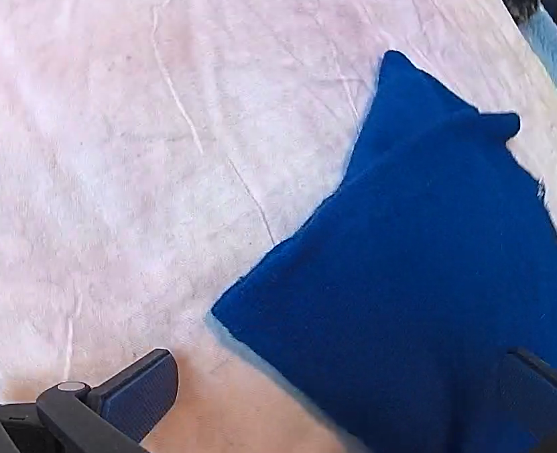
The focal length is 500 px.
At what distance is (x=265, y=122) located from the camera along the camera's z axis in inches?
8.59

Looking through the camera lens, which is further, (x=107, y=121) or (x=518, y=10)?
(x=518, y=10)

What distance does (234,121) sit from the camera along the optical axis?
0.679ft

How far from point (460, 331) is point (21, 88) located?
0.706 ft

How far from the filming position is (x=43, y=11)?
6.58 inches

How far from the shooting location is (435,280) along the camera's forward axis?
0.229 metres

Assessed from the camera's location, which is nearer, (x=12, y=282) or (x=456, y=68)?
(x=12, y=282)

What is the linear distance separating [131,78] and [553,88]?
60.1cm

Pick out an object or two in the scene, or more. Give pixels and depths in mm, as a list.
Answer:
- royal-blue garment (413, 272): 223 mm
- pale pink bed cover (45, 70): 160 mm

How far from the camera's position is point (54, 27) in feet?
0.551

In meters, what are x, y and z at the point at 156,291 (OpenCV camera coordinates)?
(-0.040, 0.021, 0.159)

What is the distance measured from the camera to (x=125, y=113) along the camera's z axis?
175mm

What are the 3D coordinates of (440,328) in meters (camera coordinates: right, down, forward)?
(0.074, 0.047, 0.220)

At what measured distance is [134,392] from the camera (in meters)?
0.114

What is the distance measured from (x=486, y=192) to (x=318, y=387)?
174 millimetres

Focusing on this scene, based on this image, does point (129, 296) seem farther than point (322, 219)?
No

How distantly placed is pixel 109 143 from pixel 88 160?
1.1cm

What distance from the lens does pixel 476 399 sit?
212 millimetres
